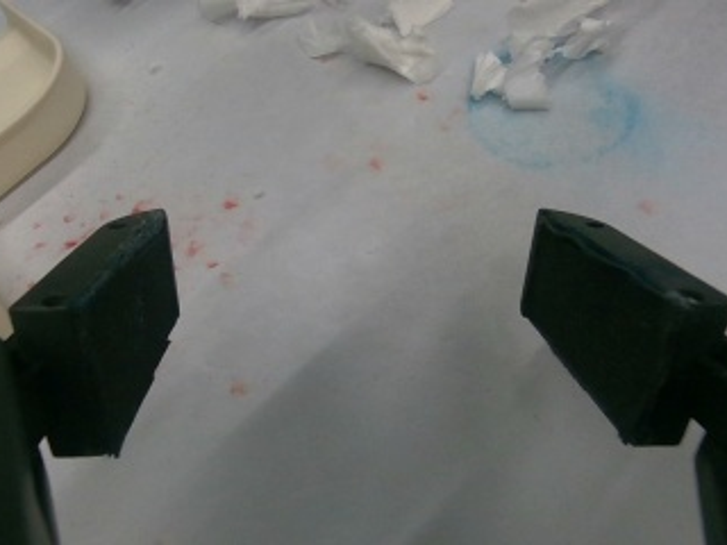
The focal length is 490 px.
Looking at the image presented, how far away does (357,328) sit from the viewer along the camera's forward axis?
121 mm

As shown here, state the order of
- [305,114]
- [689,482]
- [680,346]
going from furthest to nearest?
[305,114]
[689,482]
[680,346]

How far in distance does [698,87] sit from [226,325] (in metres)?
0.14

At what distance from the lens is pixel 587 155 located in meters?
0.14

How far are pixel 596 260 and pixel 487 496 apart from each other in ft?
0.17

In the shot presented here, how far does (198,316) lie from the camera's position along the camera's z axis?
0.424 ft

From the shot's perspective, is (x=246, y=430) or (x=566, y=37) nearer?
(x=246, y=430)

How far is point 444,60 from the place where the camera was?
0.16 m

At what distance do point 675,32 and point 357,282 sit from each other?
12.0 cm

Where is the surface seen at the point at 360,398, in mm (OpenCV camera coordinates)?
(-1, 29, 112)

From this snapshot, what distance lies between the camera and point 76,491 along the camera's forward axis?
11.1 centimetres

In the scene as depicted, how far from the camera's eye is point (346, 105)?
0.16m

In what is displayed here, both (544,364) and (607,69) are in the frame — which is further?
(607,69)

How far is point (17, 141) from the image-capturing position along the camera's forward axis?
0.16m

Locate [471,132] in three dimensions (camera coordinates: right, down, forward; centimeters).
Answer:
(3.1, -4.0, 14.5)

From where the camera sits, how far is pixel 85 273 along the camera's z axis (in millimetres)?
69

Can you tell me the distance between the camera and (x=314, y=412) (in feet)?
0.37

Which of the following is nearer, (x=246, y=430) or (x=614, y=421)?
(x=614, y=421)

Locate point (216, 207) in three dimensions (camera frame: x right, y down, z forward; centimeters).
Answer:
(-4.5, -2.0, 14.7)

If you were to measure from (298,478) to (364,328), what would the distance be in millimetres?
37

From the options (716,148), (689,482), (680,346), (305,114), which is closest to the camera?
(680,346)

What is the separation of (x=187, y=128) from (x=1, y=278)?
0.256 ft

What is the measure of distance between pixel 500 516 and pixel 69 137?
186mm
